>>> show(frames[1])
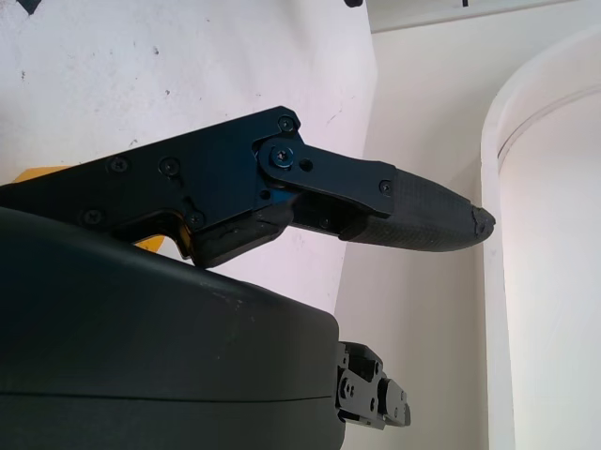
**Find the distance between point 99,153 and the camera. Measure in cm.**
roughly 20.6 centimeters

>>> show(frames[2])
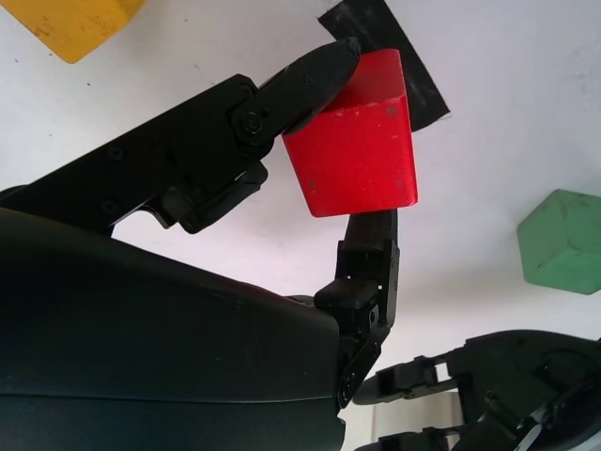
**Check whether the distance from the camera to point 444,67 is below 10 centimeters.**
no

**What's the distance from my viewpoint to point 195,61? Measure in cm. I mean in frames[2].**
roughly 21.1 centimeters

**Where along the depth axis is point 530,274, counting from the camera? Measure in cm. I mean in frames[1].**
roughly 78.8 centimeters

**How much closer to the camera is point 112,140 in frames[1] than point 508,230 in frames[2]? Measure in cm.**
7.4 centimeters

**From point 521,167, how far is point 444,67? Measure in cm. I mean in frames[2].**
roughly 9.1 centimeters

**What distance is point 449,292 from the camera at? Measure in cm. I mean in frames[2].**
roughly 39.2 centimeters

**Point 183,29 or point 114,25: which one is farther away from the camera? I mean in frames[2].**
point 183,29

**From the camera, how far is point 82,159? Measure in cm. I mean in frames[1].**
roughly 19.7 centimeters

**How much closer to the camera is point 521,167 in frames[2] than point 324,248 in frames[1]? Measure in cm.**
34.2 centimeters

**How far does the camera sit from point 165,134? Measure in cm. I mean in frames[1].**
roughly 25.5 centimeters

